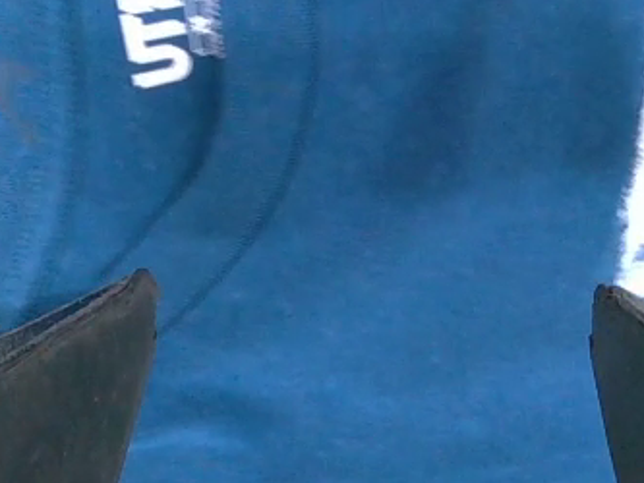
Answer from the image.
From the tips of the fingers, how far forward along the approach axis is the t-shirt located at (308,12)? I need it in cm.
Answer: 5.9 centimeters
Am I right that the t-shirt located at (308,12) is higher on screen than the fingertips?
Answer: yes
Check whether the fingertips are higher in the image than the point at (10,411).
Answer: yes
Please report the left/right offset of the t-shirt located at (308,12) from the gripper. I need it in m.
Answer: left 0.015 meters
